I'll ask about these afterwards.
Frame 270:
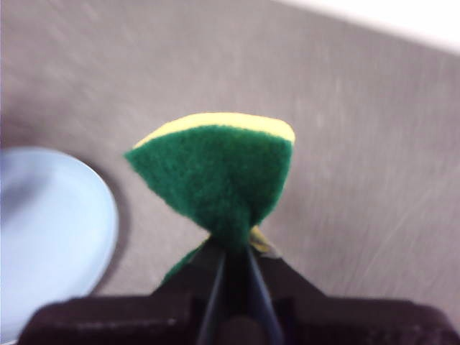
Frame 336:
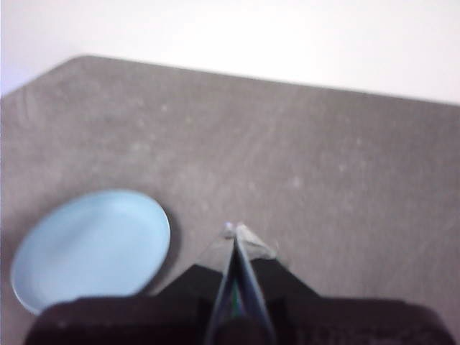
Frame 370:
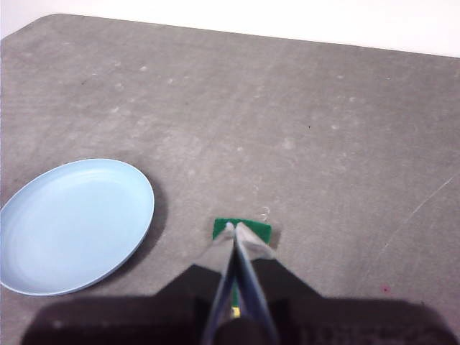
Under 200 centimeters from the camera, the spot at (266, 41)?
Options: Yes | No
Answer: Yes
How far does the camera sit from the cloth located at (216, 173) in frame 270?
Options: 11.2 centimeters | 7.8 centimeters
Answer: 11.2 centimeters
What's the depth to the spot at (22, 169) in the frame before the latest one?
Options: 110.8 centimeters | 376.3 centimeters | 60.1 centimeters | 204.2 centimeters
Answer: 60.1 centimeters
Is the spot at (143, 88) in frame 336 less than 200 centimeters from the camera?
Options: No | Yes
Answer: Yes
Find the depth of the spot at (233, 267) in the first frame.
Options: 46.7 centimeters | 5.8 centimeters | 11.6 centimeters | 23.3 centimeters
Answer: 11.6 centimeters
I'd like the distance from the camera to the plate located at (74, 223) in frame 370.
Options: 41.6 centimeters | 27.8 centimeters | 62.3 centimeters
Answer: 41.6 centimeters
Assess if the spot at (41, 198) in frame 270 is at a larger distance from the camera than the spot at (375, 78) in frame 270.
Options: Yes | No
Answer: No
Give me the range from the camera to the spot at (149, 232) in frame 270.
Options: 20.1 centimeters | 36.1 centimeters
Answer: 36.1 centimeters
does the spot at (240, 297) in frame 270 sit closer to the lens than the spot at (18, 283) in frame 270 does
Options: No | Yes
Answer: Yes
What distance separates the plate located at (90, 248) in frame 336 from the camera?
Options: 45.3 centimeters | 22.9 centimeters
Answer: 45.3 centimeters
